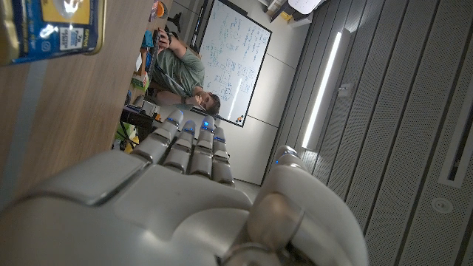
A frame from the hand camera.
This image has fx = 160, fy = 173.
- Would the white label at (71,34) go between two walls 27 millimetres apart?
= yes
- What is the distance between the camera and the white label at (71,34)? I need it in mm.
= 121
